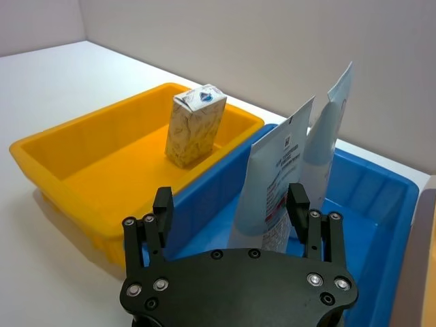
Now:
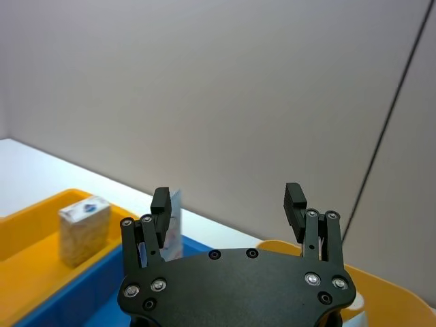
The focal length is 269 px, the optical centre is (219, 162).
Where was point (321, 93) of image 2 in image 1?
out of view
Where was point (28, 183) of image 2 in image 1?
[114, 83]
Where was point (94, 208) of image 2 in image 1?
[210, 98]
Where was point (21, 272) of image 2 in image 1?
[130, 167]
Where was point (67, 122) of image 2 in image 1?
[149, 13]
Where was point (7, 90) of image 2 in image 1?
out of view
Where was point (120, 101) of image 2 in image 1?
out of view
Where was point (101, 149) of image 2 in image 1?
[189, 46]
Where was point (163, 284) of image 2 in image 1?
on the gripper
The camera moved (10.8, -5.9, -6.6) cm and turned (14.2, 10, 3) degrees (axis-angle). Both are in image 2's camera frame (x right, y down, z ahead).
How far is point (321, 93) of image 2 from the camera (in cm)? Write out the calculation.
Match in image 1: out of view, so can't triangulate
Estimated depth ~ 37.1 cm
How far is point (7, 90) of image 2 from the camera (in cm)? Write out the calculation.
Match in image 1: out of view, so can't triangulate
Estimated depth ~ 70.1 cm
